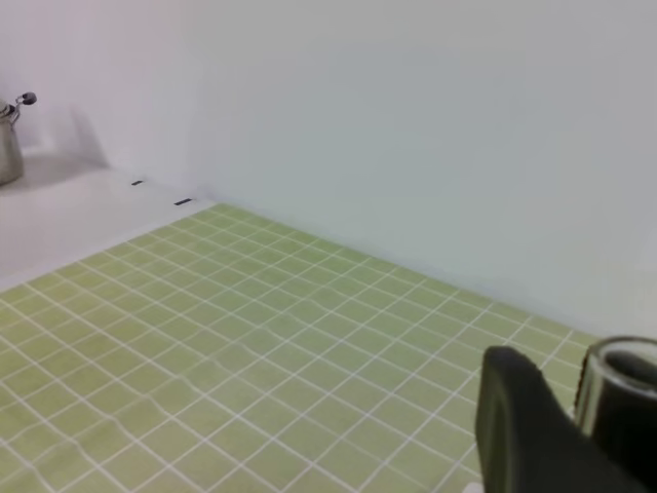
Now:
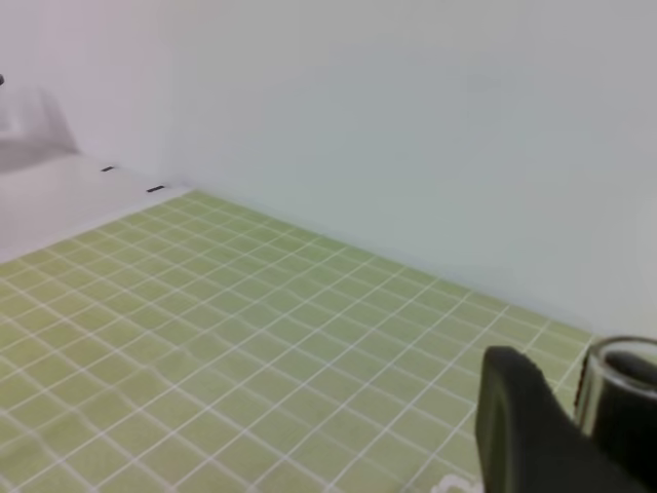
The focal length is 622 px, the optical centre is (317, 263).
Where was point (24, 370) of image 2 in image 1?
[61, 380]
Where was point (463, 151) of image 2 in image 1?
[484, 164]
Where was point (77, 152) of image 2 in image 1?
[107, 166]
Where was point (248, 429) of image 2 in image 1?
[277, 437]
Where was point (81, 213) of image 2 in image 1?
[112, 226]
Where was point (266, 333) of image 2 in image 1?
[292, 343]
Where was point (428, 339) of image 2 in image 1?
[451, 349]
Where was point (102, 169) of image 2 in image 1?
[131, 183]
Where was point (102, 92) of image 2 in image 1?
[130, 109]
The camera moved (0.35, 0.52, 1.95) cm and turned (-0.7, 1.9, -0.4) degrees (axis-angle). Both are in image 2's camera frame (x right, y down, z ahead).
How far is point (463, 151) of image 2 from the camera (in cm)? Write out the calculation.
In image 1: (484, 164)
Lens distortion: small
Corrected for the turn = (484, 164) rotated by (0.7, -1.9, 0.4) degrees = (463, 158)
Shift in y = 158 − 151 = 7 px, too small to triangulate
Depth by eye ≈ 71.1 cm
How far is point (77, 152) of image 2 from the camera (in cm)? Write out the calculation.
In image 1: (107, 166)
Lens distortion: small
Corrected for the turn = (107, 166) rotated by (0.7, -1.9, 0.4) degrees = (84, 155)
Shift in x = 84 − 77 = 7 px, too small to triangulate
Depth by eye ≈ 126.1 cm
